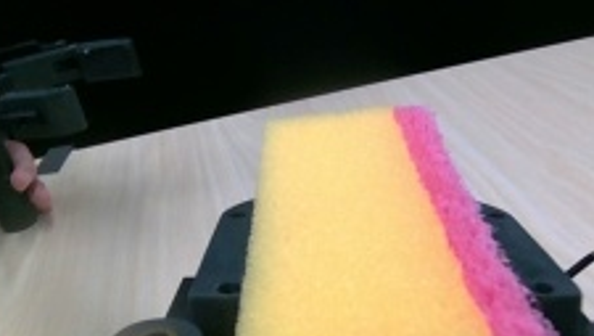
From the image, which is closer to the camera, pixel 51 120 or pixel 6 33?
pixel 51 120

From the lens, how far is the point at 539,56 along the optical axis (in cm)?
51.5

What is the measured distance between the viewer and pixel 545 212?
1.032ft

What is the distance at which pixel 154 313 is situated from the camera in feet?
0.956

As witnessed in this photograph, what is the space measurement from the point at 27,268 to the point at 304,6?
0.529 m

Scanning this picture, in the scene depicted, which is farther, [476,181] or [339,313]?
[476,181]

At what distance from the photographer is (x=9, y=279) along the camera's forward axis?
0.338 m

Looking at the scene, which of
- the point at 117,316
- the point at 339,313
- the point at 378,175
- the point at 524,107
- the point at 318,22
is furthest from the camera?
the point at 318,22

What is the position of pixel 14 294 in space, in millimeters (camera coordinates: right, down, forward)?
(-159, 72, 323)

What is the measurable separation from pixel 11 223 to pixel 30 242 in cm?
2.1

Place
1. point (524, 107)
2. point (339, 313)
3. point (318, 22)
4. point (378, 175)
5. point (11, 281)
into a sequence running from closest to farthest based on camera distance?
1. point (339, 313)
2. point (378, 175)
3. point (11, 281)
4. point (524, 107)
5. point (318, 22)

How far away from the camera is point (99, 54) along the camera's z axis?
0.366m

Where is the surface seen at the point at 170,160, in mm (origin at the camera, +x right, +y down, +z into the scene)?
(-97, -6, 446)

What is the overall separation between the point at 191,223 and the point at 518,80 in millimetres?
296

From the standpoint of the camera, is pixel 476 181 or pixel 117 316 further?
pixel 476 181

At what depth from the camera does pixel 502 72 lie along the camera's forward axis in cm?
49.7

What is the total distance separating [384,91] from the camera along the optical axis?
0.502 m

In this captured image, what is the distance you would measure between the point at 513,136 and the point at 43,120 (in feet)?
0.975

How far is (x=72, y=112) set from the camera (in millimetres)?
294

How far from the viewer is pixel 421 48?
832mm

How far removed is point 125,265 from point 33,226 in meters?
0.098

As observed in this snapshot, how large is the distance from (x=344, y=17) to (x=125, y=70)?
471 mm

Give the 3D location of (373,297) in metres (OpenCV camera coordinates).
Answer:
(0.007, 0.012, 0.053)
